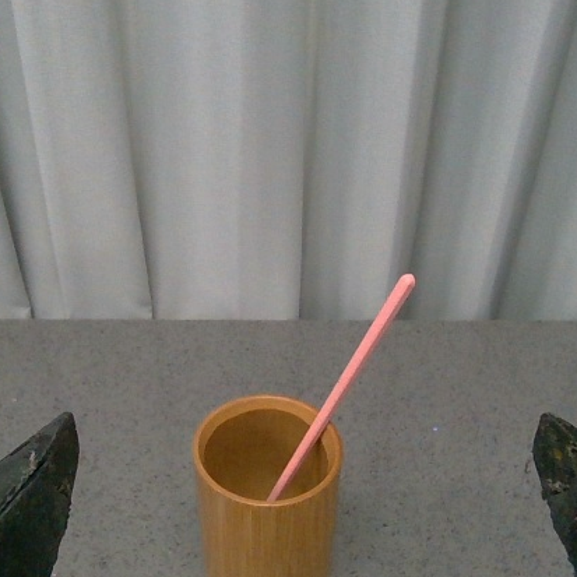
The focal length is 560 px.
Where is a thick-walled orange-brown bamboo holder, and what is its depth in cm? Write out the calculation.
Location: (268, 551)
Edge pixels: (200, 513), (336, 513)
Span in the image = 336 - 200 = 136 px
Physical span ≈ 7.2 cm
Depth = focal length * physical span / span in the image = 560 * 7.2 / 136 = 29.6 cm
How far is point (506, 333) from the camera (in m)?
0.614
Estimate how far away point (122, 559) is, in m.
0.379
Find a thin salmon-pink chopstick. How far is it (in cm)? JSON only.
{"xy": [405, 285], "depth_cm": 28.6}
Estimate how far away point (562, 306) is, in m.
0.652
